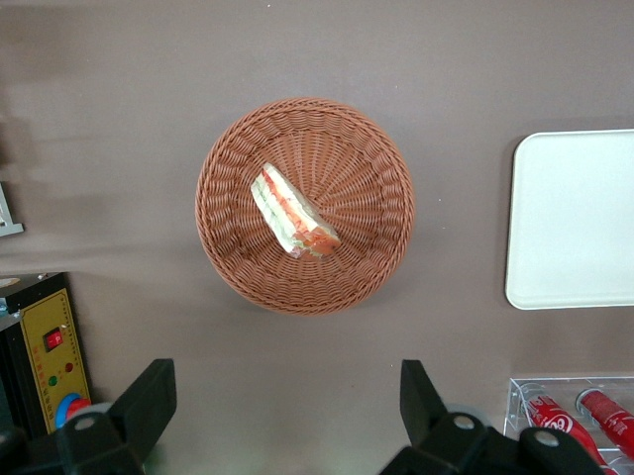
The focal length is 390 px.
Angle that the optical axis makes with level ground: 79°
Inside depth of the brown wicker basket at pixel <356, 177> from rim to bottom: 0.047 m
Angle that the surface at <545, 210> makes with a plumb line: 90°
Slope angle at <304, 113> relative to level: 61°
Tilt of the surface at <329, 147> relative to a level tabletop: 2°
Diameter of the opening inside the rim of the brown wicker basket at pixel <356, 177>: 0.272 m
